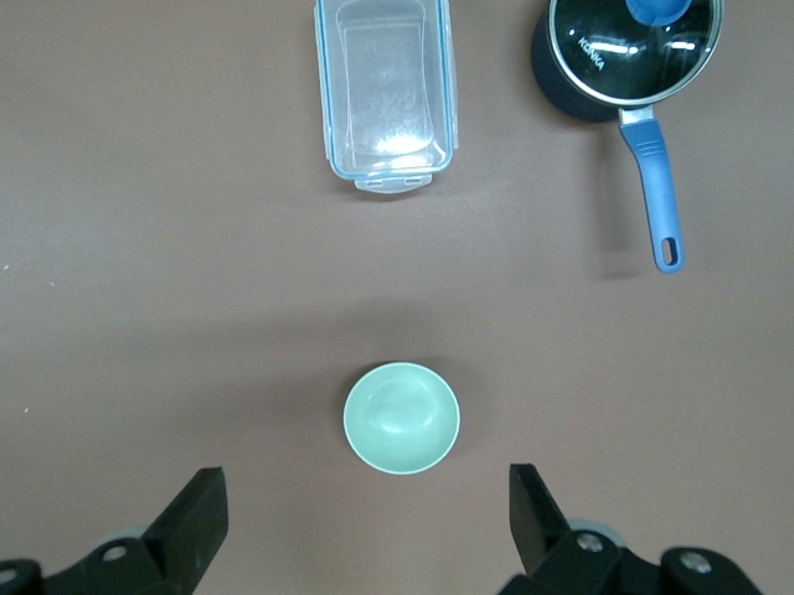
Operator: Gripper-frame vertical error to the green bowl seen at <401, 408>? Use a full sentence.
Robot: The up/down move of the end effector in its own frame that lines it up with the green bowl seen at <401, 408> is 5.0 inches down.
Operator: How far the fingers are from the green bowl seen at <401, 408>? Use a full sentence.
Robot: The distance from the fingertips to the green bowl seen at <401, 408> is 17.4 inches.
